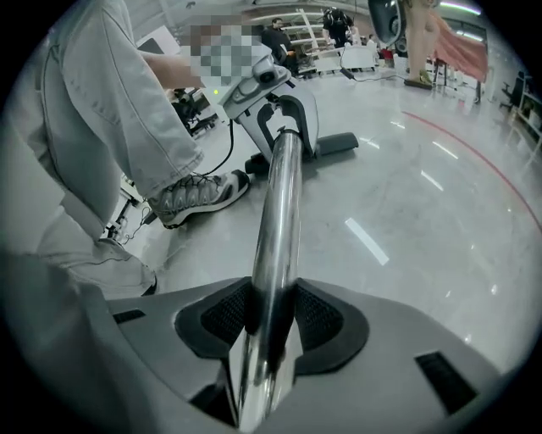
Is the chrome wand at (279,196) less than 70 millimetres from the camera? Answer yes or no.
No.
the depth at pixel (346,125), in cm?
30.7 centimetres.
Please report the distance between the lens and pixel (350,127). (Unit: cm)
29.7 centimetres.
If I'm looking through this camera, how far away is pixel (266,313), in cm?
7.7 centimetres.
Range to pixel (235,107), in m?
0.142 metres.
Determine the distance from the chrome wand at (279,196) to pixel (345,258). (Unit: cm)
12.1 centimetres.
